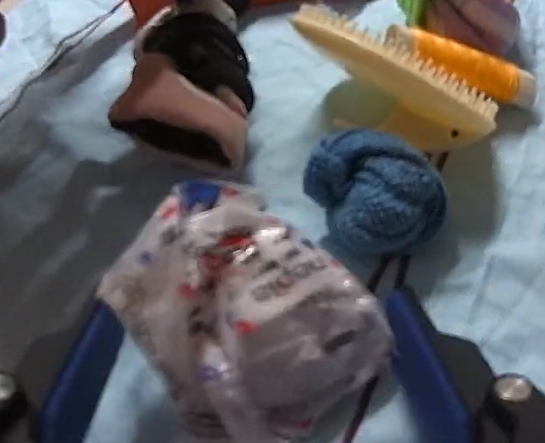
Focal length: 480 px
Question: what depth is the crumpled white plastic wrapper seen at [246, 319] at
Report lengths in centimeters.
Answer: Roughly 9.4 centimeters

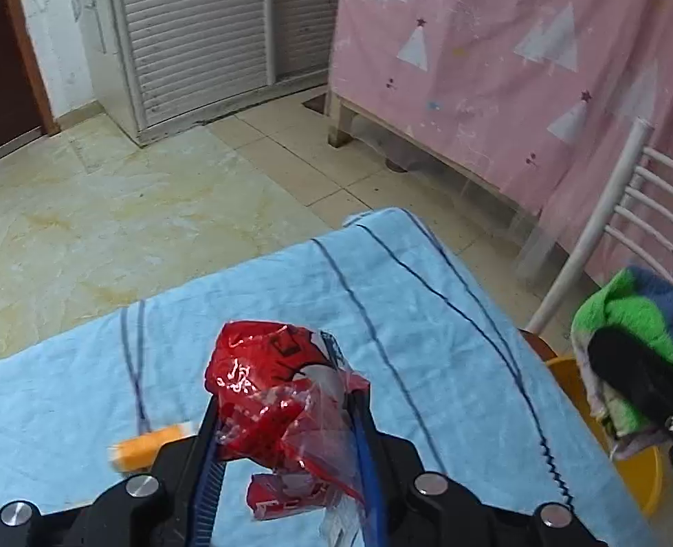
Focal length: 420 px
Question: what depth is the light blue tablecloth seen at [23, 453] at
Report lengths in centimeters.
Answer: Roughly 20.3 centimeters

